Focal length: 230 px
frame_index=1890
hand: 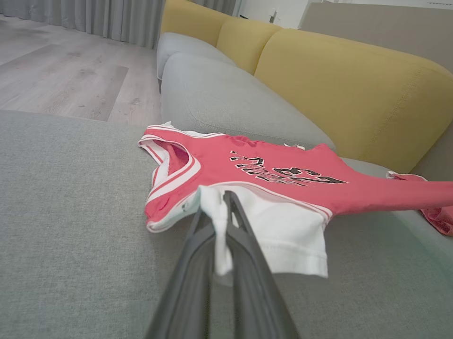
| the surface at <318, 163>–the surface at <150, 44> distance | 3.463 m |
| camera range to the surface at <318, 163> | 0.426 m |
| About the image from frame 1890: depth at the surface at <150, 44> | 3.180 m |
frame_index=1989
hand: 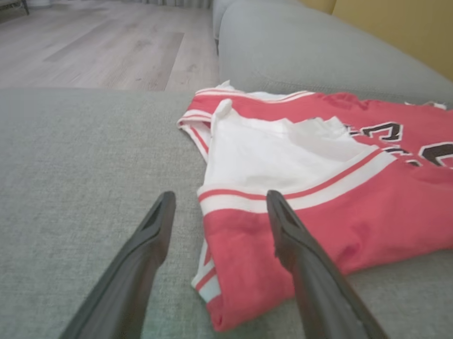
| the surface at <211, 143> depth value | 0.178 m |
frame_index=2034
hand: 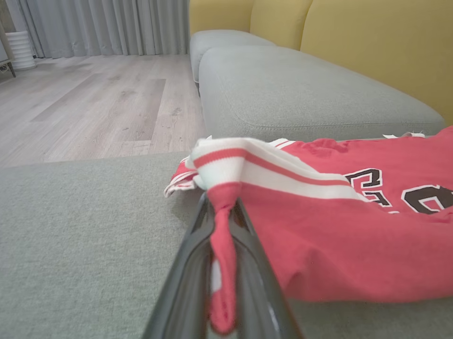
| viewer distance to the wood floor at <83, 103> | 1.503 m |
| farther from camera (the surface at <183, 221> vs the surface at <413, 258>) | The surface at <183, 221> |
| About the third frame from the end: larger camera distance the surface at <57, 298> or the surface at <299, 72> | The surface at <299, 72> |
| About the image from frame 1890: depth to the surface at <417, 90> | 0.696 m |
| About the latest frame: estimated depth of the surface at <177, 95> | 1.688 m |
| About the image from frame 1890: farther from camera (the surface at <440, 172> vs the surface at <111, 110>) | The surface at <111, 110> |
